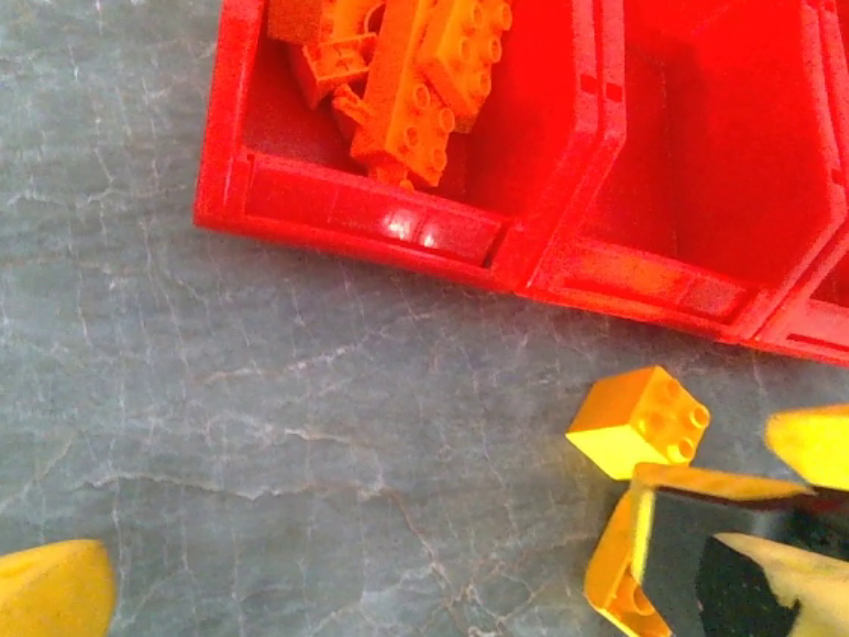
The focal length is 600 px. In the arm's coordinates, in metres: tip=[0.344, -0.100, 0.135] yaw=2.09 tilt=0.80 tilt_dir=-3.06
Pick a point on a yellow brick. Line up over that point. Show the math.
Yellow brick: pixel (637, 417)
Going straight down, the gripper lands at: (261, 534)
Gap right in the image ≈ 0.133 m
Gap up in the image ≈ 0.041 m
Image right, in the arm's axes = (cos(yaw), sin(yaw)) = (cos(2.09), sin(2.09)) = (-0.496, 0.868)
Image up, in the arm's axes = (-sin(yaw), cos(yaw)) = (-0.868, -0.496)
Move = gap right × image right + gap up × image up = 0.133 × (-0.496, 0.868) + 0.041 × (-0.868, -0.496) = (-0.102, 0.095) m
New position = tip + move = (0.344, -0.100) + (-0.102, 0.095) = (0.242, -0.005) m
Length of the move = √((-0.102)² + 0.095²) = 0.139 m
Lined up before the move (within 0.02 m)? 0.139 ≥ 0.02, so no
